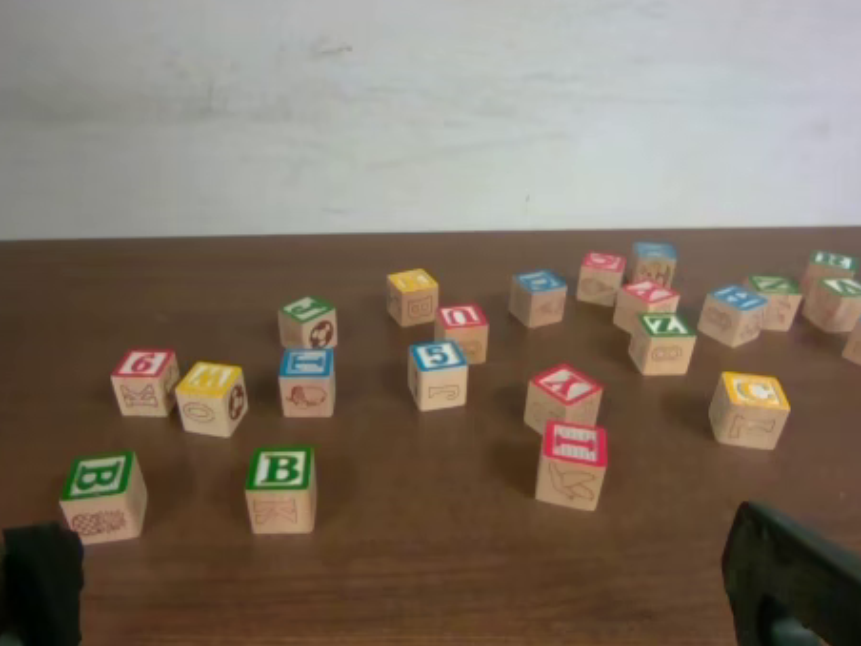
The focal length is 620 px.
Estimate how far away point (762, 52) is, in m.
0.531
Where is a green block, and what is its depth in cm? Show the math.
Pixel: (282, 464)
Endpoints: (251, 469), (314, 466)
Size in pixels = sqrt((314 - 251)**2 + (469 - 466)**2) = 63 px
Actual size ~ 3.0 cm
Distance = focal length * actual size / size in pixels = 620 * 3.0 / 63 = 29.5 cm
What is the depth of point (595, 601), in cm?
27.0
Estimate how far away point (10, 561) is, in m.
0.078
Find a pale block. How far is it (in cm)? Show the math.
Pixel: (212, 391)
Endpoints: (211, 363), (211, 435)
Size in pixels = 435 - 363 = 72 px
Actual size ~ 4.3 cm
Distance = focal length * actual size / size in pixels = 620 * 4.3 / 72 = 37.0 cm
